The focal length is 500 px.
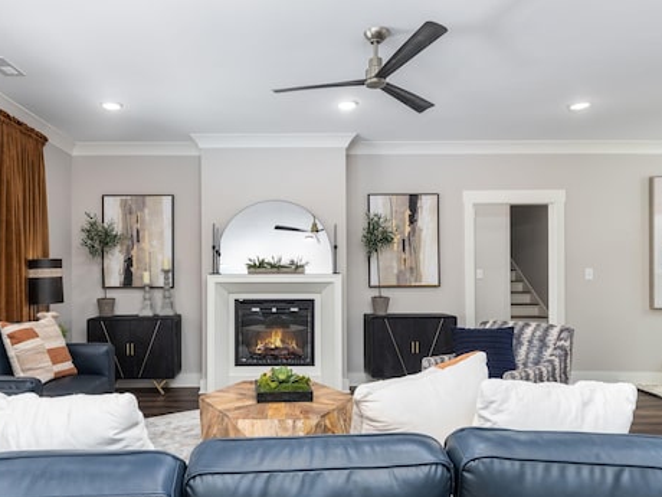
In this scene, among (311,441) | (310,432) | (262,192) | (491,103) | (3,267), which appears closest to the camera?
(311,441)

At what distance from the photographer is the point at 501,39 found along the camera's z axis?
3119 mm

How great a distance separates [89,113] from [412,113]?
276 cm

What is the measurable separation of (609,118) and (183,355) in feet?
15.3

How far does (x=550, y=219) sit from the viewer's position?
5746 mm

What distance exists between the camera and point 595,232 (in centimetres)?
569

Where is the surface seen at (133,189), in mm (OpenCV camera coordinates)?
(-2116, -631, 5185)

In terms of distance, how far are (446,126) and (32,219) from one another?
3.81 m

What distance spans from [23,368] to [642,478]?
3.31 metres

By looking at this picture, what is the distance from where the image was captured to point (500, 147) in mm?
5558

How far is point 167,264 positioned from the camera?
16.8 ft

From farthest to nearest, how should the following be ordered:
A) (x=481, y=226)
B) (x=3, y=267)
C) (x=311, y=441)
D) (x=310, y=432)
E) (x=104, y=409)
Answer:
(x=481, y=226), (x=3, y=267), (x=310, y=432), (x=104, y=409), (x=311, y=441)

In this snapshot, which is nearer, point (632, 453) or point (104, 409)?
point (632, 453)

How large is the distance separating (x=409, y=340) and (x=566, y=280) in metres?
1.93

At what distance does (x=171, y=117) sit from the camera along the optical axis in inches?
170

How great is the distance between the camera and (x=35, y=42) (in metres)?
2.86

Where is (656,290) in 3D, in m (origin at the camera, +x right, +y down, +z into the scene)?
(3.42, 0.45, 5.65)

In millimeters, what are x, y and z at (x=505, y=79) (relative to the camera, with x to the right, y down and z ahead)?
(1228, -1192, 3766)

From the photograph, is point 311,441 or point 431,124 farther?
point 431,124

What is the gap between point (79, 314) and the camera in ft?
16.5

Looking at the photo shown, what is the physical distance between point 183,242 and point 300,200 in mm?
1326

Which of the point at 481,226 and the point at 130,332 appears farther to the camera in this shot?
the point at 481,226

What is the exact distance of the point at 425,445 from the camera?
955 mm
